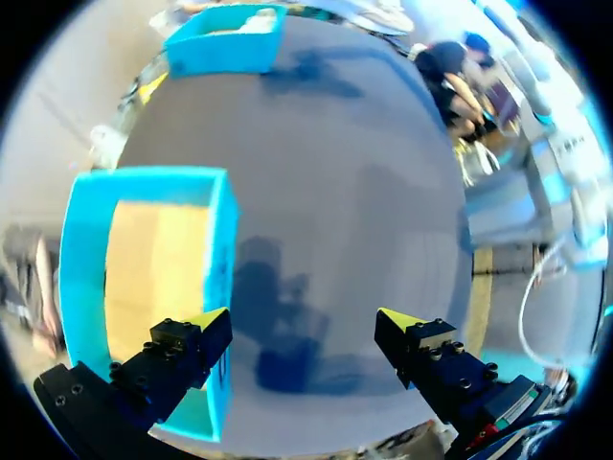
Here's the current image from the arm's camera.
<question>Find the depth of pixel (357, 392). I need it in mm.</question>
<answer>Roughly 331 mm.</answer>
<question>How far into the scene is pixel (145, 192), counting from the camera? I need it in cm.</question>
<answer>Roughly 25.1 cm.</answer>
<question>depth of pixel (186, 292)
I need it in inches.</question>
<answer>Roughly 11.8 in.</answer>
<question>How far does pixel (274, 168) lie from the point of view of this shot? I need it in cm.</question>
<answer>Roughly 37.6 cm.</answer>
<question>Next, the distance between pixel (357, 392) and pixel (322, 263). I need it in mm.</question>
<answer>Roughly 305 mm.</answer>
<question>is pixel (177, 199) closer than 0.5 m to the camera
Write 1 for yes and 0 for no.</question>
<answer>1</answer>
